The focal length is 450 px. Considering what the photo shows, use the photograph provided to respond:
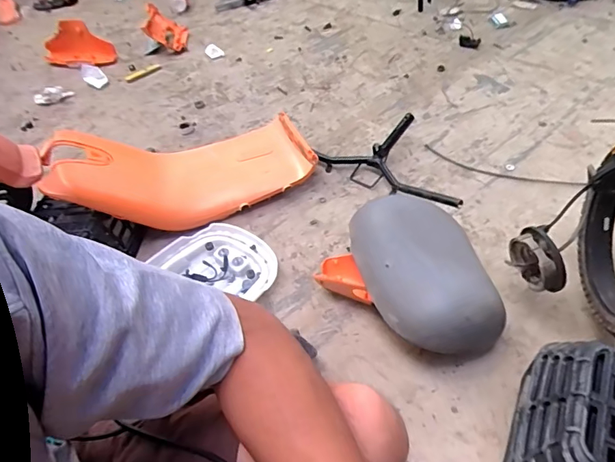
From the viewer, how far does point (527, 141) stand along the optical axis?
4.292 ft

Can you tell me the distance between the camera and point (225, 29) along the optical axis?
5.640ft

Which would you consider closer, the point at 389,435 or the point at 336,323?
the point at 389,435

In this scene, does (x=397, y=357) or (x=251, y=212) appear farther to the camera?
(x=251, y=212)

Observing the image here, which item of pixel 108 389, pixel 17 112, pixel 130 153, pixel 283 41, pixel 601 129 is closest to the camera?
pixel 108 389

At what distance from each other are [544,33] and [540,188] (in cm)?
88.0

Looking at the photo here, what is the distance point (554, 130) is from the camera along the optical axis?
133.4 centimetres

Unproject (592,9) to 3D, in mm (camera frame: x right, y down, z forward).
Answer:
(1122, -874, 1777)

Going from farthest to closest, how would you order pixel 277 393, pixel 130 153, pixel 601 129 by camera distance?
pixel 601 129 → pixel 130 153 → pixel 277 393

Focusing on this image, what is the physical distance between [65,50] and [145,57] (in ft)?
1.032

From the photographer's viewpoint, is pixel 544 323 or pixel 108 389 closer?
pixel 108 389

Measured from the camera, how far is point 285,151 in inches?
47.77

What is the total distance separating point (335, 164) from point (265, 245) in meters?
0.341

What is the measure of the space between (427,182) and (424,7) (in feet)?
3.181

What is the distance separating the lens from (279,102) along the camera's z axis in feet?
4.761

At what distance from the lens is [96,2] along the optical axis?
6.191 feet

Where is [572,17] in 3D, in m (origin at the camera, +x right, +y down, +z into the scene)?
(1.030, -0.831, 1.753)

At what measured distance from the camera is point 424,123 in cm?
136.6

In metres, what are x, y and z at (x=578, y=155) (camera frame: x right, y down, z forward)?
(0.755, -0.211, 1.257)

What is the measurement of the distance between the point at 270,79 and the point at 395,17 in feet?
2.071

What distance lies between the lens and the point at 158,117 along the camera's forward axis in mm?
1420

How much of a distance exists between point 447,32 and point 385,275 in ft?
4.040

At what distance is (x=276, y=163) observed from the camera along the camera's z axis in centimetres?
119.3
